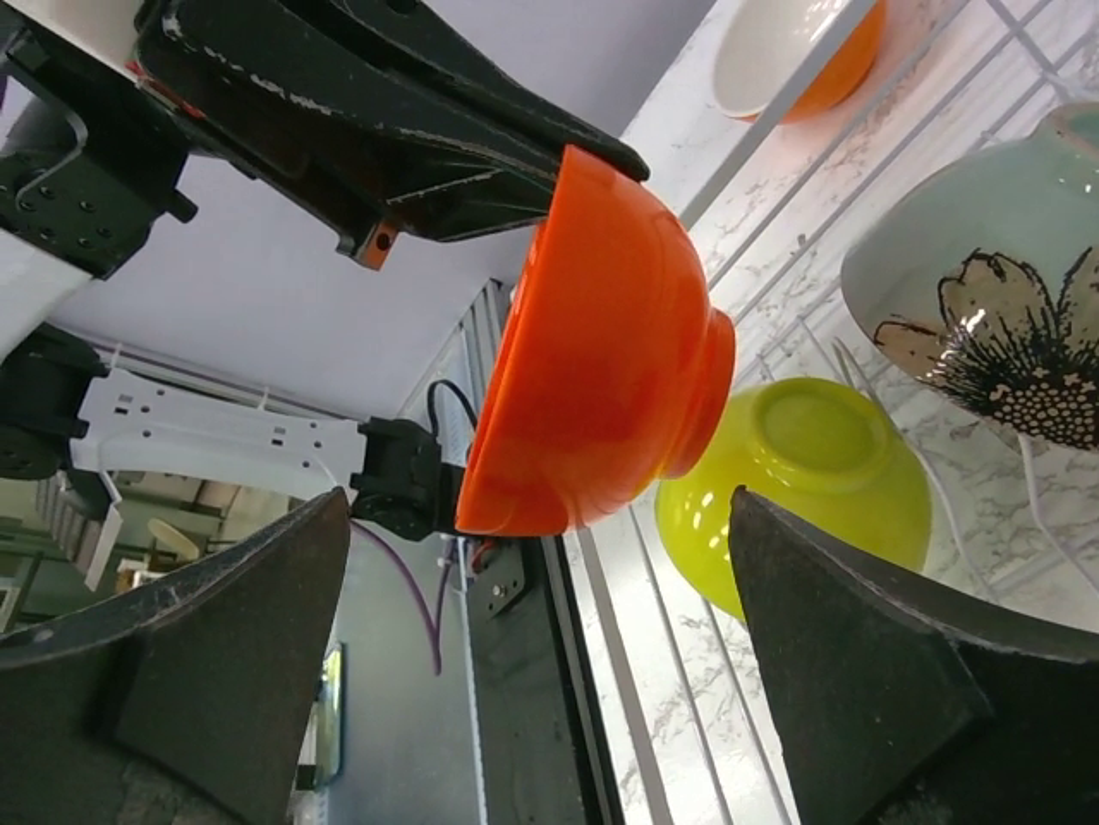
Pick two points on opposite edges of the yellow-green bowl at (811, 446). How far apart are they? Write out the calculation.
Physical size ≈ 10.0 cm
Opposite edges: (658, 527), (915, 457)
Size in the image = sqrt((915 - 658)^2 + (527 - 457)^2) = 266 px
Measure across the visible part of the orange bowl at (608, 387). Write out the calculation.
Physical size ≈ 8.5 cm
Opposite edges: (565, 528), (662, 207)
Size in the image = sqrt((662 - 565)^2 + (528 - 207)^2) = 335 px
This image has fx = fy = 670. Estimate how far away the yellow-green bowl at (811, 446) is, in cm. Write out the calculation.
Depth = focal length * physical size / size in the image = 670 * 10.0 / 266 = 25.2 cm
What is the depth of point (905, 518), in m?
0.240
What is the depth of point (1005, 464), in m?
0.283
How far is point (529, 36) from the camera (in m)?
0.632
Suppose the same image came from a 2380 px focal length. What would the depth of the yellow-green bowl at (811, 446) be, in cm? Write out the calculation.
Depth = focal length * physical size / size in the image = 2380 * 10.0 / 266 = 89.5 cm
